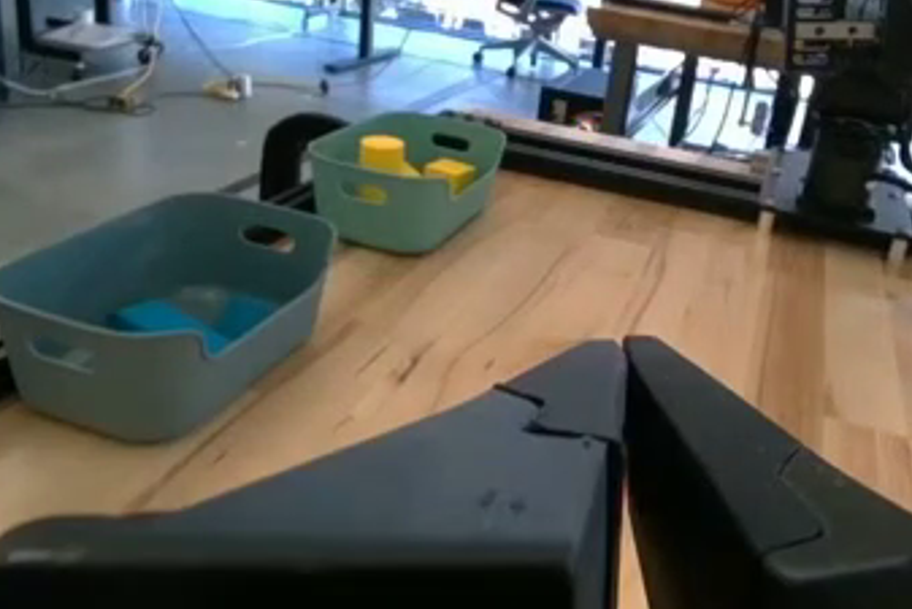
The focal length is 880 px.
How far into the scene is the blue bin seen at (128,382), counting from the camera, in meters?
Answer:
Looks like 0.353 m.
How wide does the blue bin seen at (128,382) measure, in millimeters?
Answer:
I'd put it at 157 mm.
